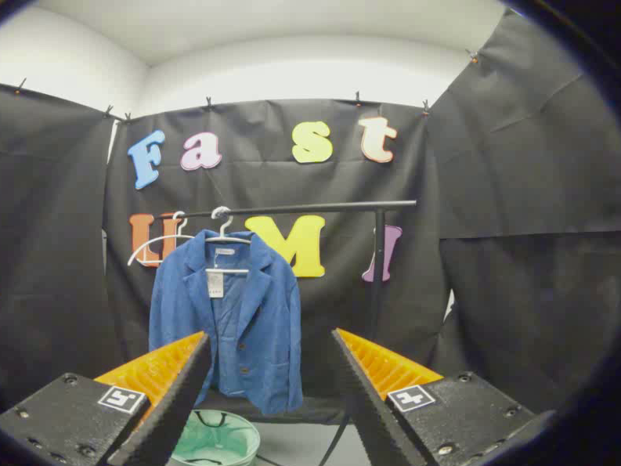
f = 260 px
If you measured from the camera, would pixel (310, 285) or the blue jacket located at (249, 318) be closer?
The blue jacket located at (249, 318)
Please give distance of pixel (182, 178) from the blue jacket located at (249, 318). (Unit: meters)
0.884 meters
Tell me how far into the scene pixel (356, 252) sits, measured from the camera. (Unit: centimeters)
113.3 centimeters
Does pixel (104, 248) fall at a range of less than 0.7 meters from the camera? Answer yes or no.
No
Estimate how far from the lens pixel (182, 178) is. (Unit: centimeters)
111.7 centimeters
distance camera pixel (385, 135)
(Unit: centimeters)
116.9 centimeters
